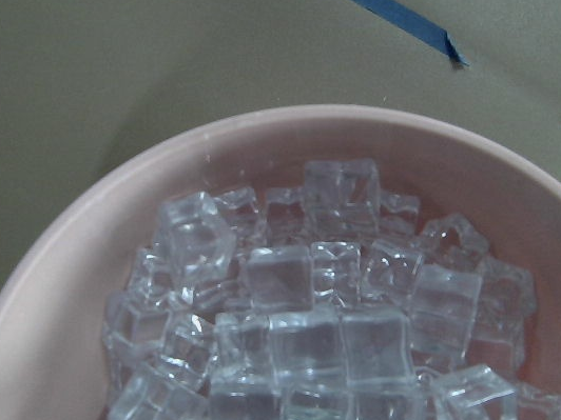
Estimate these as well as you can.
1. How much distance separates the camera from pixel (x=431, y=168)?
Pixel (x=431, y=168) sits about 0.163 m away.
2. Now find how far pixel (x=431, y=168) is from pixel (x=26, y=291).
I get 0.129 m.
3. Now find how far pixel (x=366, y=79) is from pixel (x=153, y=196).
approx 0.126 m
